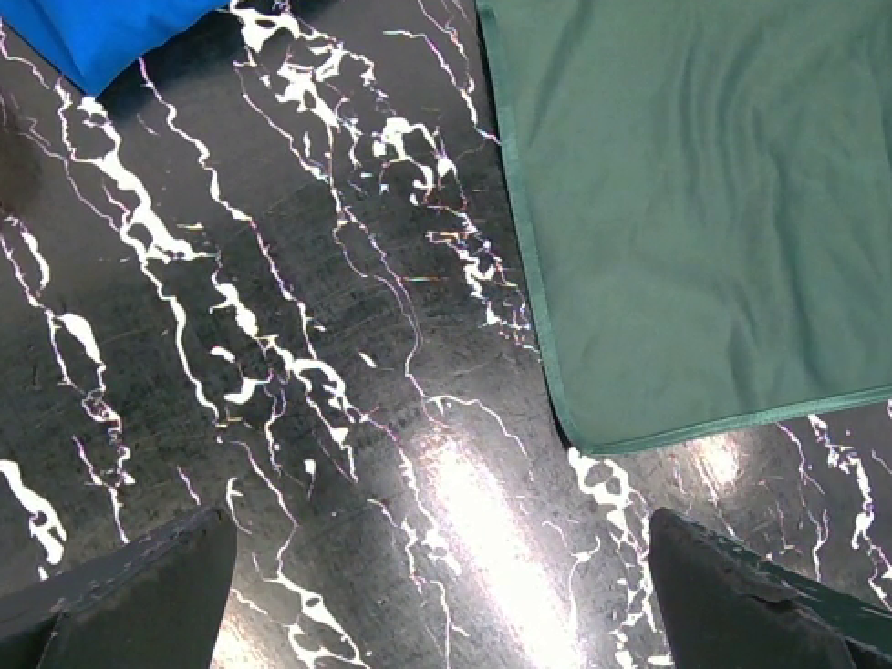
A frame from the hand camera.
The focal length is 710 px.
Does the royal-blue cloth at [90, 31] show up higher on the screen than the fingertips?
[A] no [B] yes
[B]
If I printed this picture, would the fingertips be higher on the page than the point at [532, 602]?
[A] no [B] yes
[B]
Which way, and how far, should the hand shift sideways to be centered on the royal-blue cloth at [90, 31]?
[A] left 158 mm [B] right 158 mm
[A]
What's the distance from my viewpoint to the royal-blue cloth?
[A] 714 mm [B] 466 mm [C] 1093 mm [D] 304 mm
[D]
